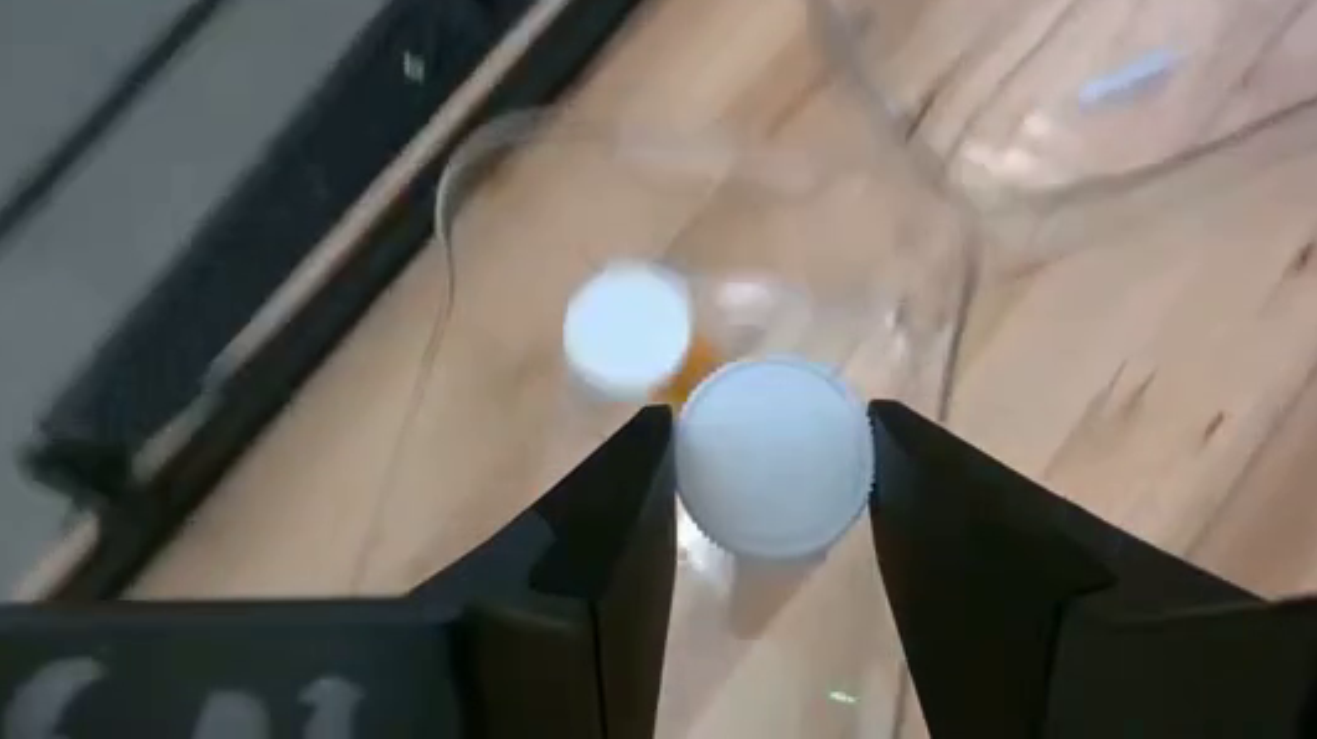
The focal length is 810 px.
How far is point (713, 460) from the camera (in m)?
0.104
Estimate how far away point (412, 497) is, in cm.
34.9
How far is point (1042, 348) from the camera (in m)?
0.317
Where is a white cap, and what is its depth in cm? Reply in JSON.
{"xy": [772, 425], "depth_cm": 10.4}
